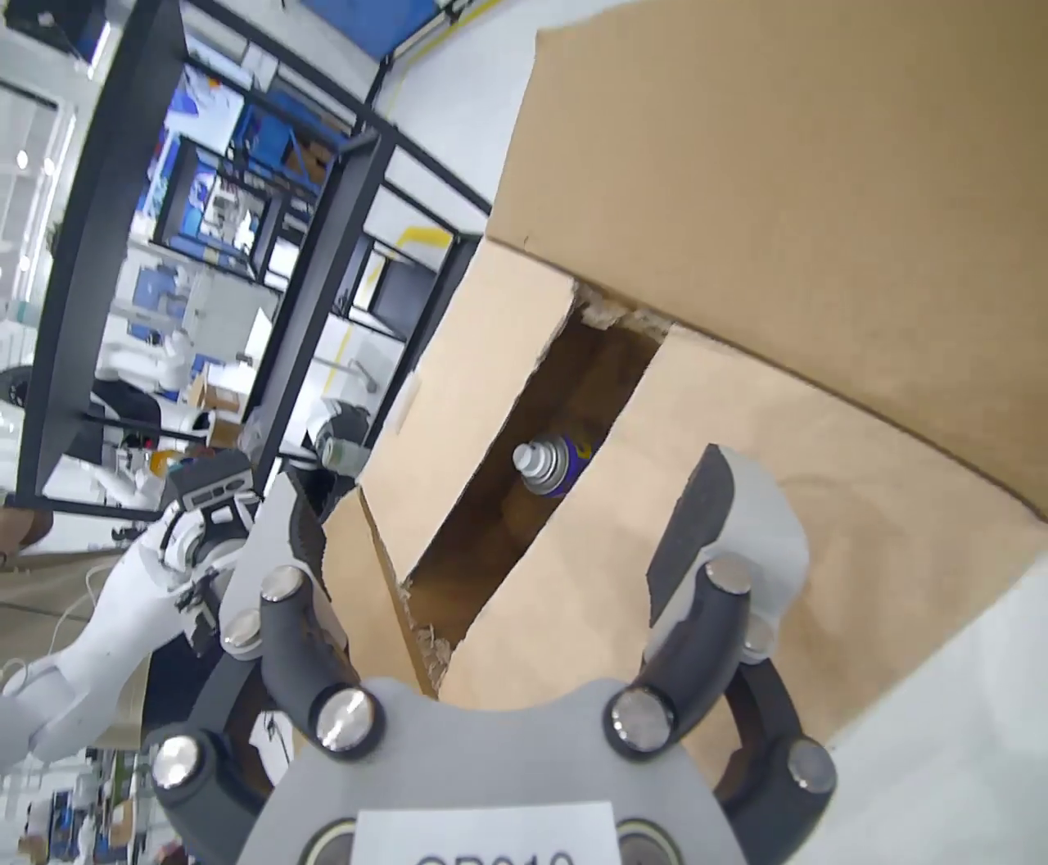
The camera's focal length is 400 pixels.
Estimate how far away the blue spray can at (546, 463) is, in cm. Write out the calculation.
Actual size ≈ 4.5 cm
Edges: (529, 490), (566, 434)
Size in pixels = √((566 - 529)² + (490 - 434)²) = 67 px
Distance from the camera = focal length × actual size / size in pixels = 400 × 4.5 / 67 = 26.9 cm
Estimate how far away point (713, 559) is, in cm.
7.1
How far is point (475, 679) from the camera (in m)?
0.186
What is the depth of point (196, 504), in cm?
34.6
